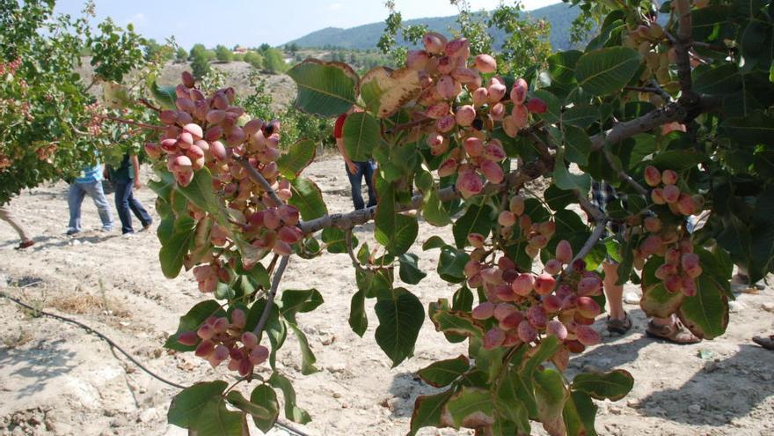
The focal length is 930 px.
Measured across, the sandal seen at (672,333) comes to 0.1 m.
The longest visible dimension of the sandal seen at (672,333) is 0.3 m.
The vector from the sandal seen at (672,333) to the person wearing shorts seen at (616,291) has a length of 0.4 m.
The depth of the sandal seen at (672,333) is 4.8 m.
